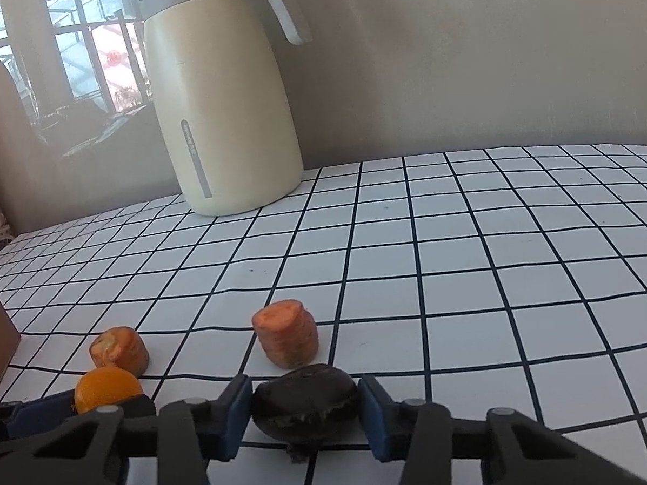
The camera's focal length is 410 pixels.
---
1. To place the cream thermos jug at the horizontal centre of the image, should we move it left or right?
right
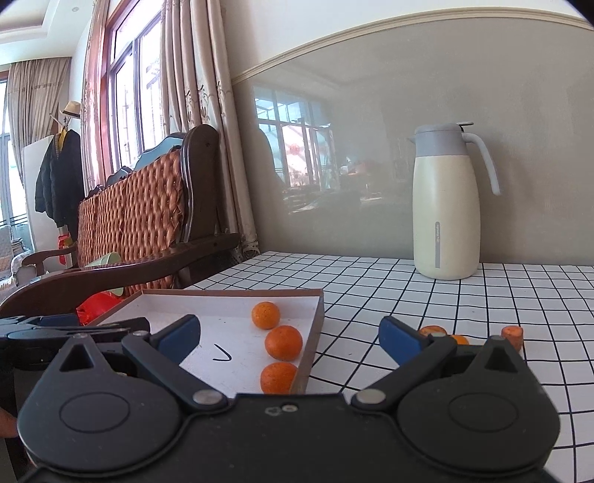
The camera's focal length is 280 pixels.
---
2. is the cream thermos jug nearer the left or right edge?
right
